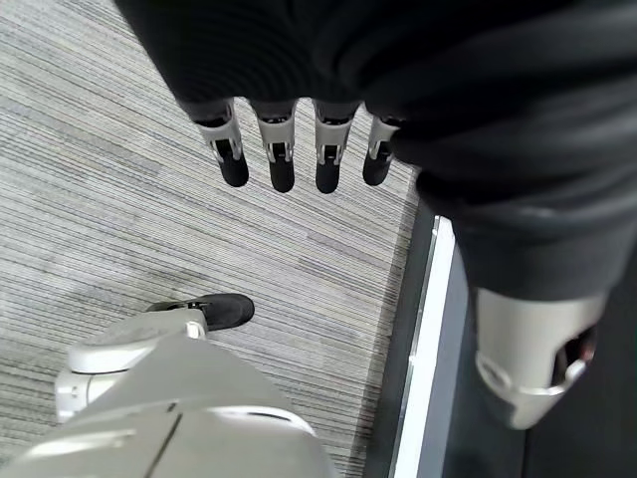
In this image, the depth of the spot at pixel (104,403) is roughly 91 millimeters.
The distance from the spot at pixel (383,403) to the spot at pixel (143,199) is 621 millimeters.
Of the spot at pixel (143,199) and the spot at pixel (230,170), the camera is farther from the spot at pixel (143,199).
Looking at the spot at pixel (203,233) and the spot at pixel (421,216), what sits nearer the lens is the spot at pixel (203,233).
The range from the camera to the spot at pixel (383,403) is 666 millimeters.
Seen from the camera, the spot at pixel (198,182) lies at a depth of 608 millimeters.
